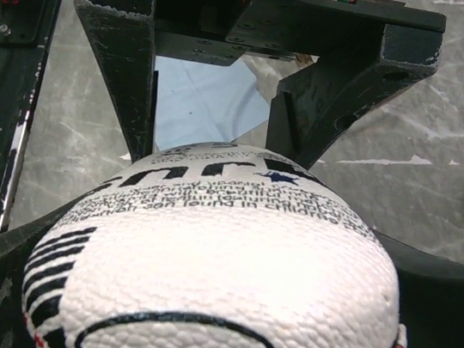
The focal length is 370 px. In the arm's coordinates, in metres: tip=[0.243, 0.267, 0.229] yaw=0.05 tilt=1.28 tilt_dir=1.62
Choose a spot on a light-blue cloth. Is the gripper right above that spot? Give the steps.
Light-blue cloth: at (213, 106)
Where the gripper would land: (206, 268)
Error right in the image ≈ 0.006 m
Error up in the image ≈ 0.173 m
Image right, in the arm's axes = (cos(yaw), sin(yaw)) = (cos(0.05), sin(0.05)) = (0.999, 0.050)
Image up, in the arm's axes = (-sin(yaw), cos(yaw)) = (-0.050, 0.999)
Move = error right × image right + error up × image up = 0.006 × (0.999, 0.050) + 0.173 × (-0.050, 0.999) = (-0.003, 0.173) m
Goal = tip + move = (0.243, 0.267) + (-0.003, 0.173) = (0.240, 0.440) m
Distance to move = √((-0.003)² + 0.173²) = 0.173 m
Lined up (within 0.02 m)? 0.173 ≥ 0.02, so no
